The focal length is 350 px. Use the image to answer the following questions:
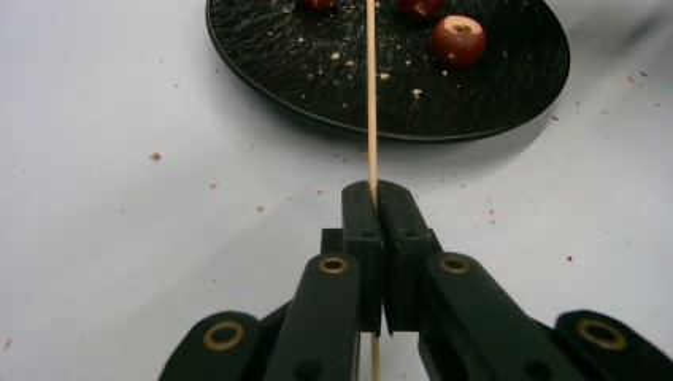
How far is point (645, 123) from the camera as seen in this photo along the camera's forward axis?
0.653 ft

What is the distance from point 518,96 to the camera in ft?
0.570

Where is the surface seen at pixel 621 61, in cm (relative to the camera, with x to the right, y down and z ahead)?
(19.3, -8.8, 23.2)

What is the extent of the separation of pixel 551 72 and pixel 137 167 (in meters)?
0.214

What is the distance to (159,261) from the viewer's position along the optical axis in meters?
0.132

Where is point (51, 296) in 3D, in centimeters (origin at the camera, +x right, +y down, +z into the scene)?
(-10.2, 3.8, 12.2)

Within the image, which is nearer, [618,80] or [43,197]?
[43,197]

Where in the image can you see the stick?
[370,96]

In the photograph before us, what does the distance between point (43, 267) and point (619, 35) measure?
36.6cm

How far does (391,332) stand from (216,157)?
0.116 meters

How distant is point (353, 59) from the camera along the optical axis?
191mm

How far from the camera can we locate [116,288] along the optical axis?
12.5 cm

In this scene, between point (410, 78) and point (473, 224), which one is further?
point (410, 78)

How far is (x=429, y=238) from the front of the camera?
7.5 centimetres

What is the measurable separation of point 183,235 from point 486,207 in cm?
13.3

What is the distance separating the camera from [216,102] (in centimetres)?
17.9

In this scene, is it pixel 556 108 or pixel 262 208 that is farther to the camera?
pixel 556 108

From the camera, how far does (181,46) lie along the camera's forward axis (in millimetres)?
200
